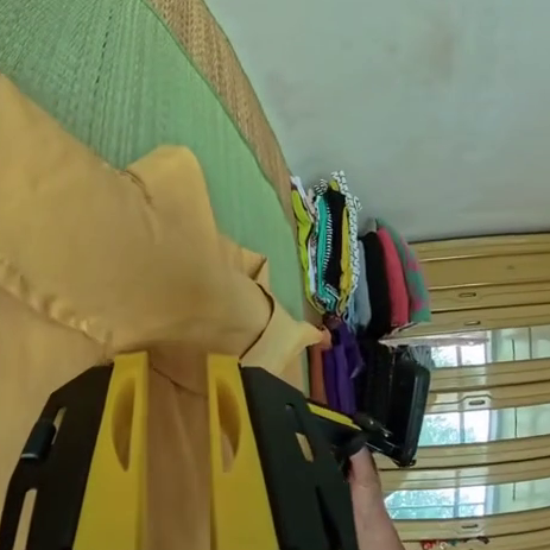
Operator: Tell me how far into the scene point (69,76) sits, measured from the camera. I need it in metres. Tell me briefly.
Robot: Depth: 0.173 m.
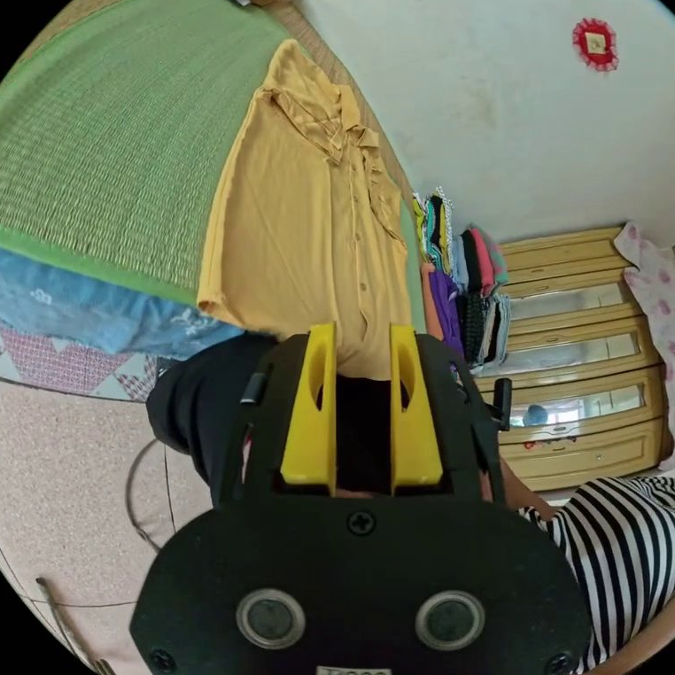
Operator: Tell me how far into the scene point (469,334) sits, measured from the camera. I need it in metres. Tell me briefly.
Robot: Depth: 1.222 m.
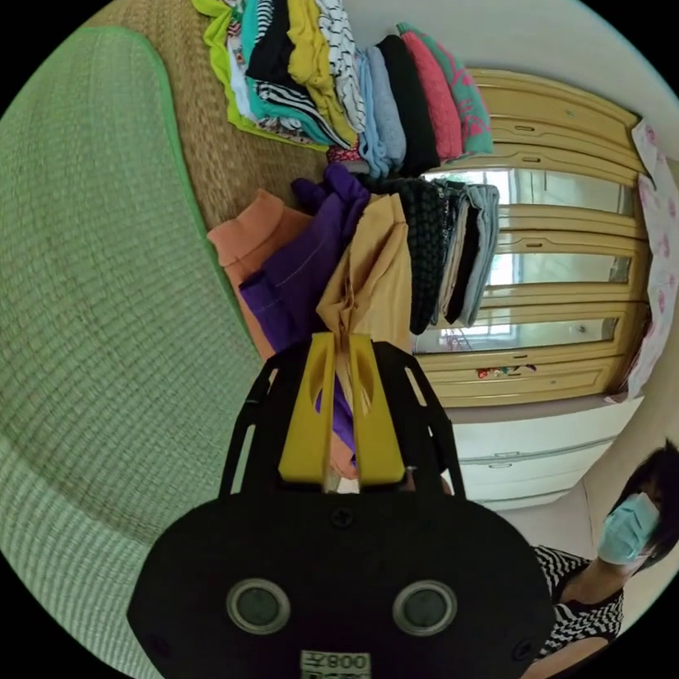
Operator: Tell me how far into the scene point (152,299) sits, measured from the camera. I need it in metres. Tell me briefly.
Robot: Depth: 0.137 m.
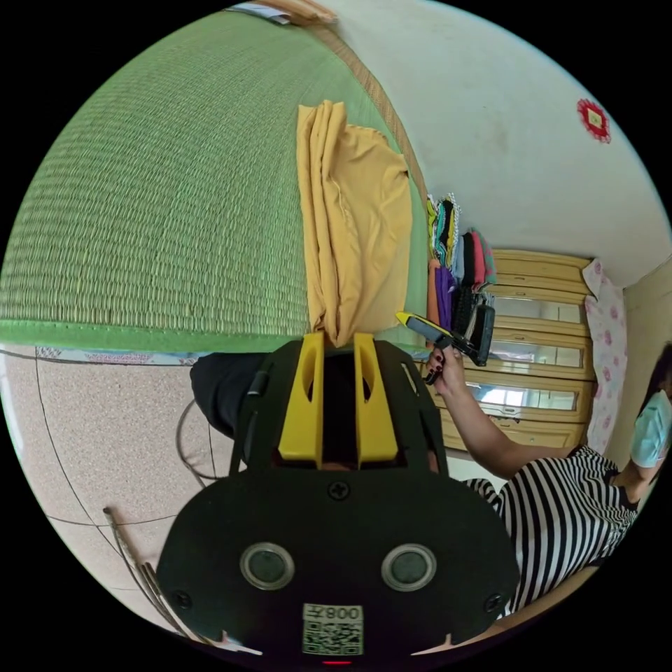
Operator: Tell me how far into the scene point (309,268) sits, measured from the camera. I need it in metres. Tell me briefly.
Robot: Depth: 0.204 m.
